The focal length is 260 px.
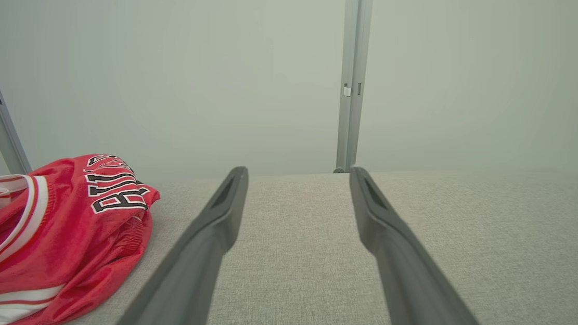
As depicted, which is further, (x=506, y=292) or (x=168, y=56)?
(x=168, y=56)

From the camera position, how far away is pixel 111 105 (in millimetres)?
717

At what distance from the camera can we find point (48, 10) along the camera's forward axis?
24.10 inches

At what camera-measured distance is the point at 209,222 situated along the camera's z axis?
7.6 cm

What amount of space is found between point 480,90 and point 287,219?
757 millimetres

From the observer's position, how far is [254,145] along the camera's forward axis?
0.781m

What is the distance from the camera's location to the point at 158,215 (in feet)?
1.239

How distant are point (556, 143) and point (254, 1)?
1.067m

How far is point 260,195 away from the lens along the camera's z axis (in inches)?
16.64

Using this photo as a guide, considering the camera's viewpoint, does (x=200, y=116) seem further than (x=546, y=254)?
Yes

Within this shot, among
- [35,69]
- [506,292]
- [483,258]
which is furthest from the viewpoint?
[35,69]

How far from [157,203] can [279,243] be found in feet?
0.729

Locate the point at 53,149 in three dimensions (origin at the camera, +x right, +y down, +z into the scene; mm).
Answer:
(-725, -40, 761)

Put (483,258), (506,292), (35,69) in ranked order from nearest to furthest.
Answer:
(506,292) < (483,258) < (35,69)

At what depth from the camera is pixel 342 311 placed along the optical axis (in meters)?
0.234

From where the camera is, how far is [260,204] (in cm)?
39.3

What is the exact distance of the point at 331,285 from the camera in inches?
10.19

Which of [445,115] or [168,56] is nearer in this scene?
[168,56]

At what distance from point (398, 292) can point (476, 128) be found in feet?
3.071

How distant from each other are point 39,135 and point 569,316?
1167 millimetres

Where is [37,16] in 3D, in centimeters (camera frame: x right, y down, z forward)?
(-64.7, -37.5, 61.6)

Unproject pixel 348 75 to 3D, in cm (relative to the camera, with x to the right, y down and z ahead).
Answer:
(16.9, -24.7, 71.5)

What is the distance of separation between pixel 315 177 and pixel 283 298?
284mm
